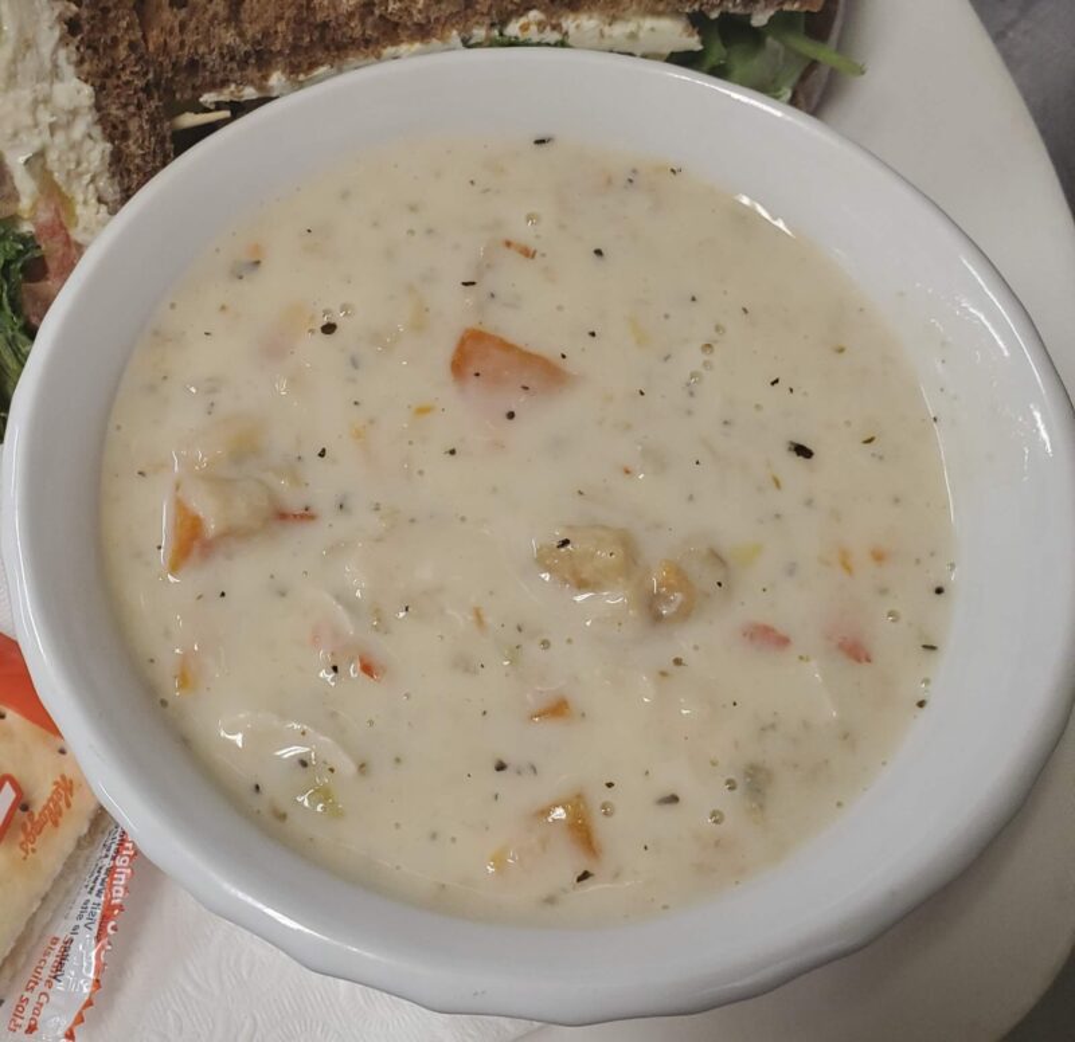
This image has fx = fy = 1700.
**distance from the potato chunk located at 589,559 to the arugula leaf located at 761,53?**
11.8 centimetres

**How far is the arugula leaf located at 761,53 from where the picture was taken?**
27.7 centimetres

**Could you check if the potato chunk located at 589,559 is closer to the camera than 50 centimetres? Yes or no?**
yes

**Is the separation between the orange carrot chunk located at 503,364 and the camera under 9 centimetres? Yes or no?**
no

